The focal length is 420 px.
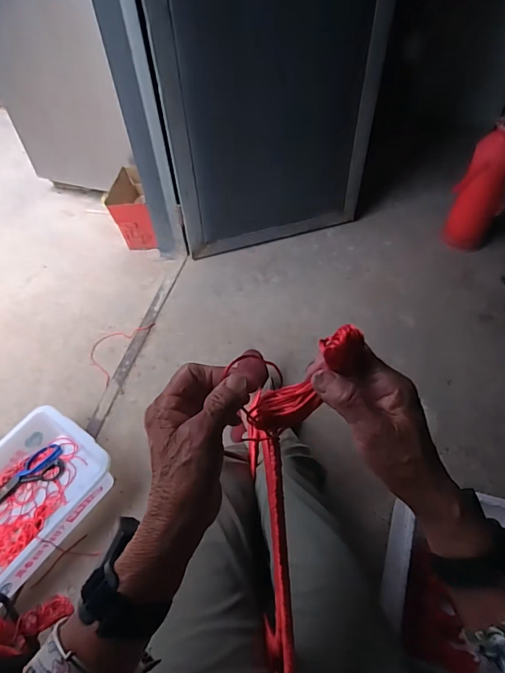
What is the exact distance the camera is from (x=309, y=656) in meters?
0.40

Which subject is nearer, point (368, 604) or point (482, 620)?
point (482, 620)

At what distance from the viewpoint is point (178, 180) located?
1.22 m

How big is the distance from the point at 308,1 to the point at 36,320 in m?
1.09

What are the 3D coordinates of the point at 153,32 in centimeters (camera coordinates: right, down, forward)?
(-20.8, -61.6, 99.7)

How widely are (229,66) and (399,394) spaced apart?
106.9 centimetres

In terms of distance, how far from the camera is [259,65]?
3.780 ft

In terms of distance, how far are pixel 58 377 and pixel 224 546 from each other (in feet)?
2.87

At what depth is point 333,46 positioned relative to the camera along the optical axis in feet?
3.85

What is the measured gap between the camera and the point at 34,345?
124.9cm

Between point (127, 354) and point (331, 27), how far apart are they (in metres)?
0.95

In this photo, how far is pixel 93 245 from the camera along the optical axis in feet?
5.10

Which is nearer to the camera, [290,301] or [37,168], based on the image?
[290,301]

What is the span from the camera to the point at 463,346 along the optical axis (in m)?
1.17

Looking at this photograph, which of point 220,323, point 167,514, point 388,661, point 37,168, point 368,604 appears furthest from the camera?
point 37,168

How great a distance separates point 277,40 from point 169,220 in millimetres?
518

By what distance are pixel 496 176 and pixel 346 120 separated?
1.468 feet

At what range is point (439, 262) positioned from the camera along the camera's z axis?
1376 millimetres

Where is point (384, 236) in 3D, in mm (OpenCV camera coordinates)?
(441, -313, 1472)

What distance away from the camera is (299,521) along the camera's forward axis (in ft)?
1.62

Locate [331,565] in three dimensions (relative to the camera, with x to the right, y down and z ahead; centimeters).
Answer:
(9.5, 27.9, 45.9)

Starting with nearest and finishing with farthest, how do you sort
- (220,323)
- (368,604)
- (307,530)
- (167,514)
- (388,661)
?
(167,514), (388,661), (368,604), (307,530), (220,323)

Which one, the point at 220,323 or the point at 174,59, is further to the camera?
the point at 220,323
